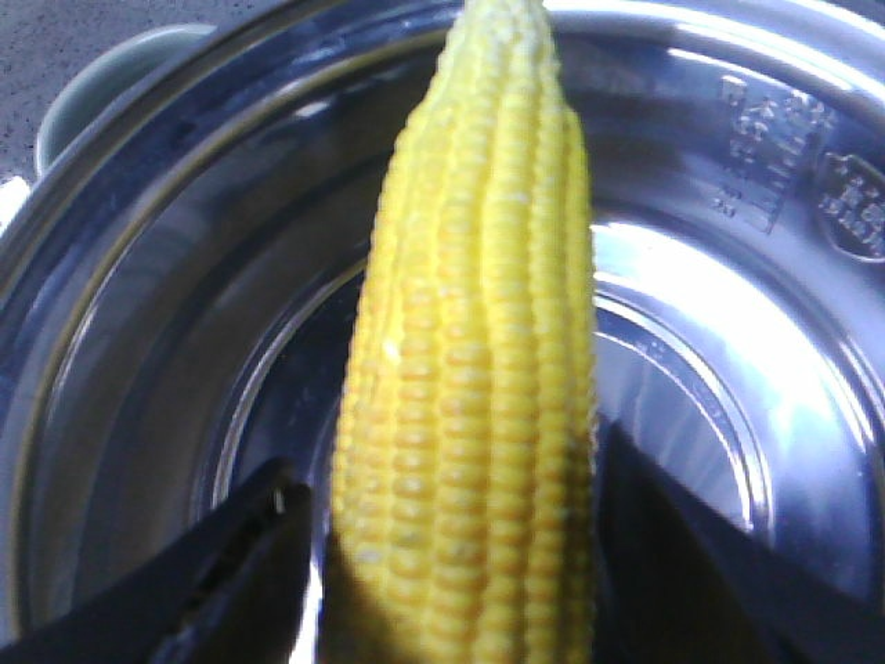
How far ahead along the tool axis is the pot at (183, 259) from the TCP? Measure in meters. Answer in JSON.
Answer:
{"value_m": 0.075}
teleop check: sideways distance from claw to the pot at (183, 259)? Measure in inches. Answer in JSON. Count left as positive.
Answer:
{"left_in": 2.8}
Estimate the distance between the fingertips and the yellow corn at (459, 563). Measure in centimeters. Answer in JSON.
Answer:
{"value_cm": 3.1}
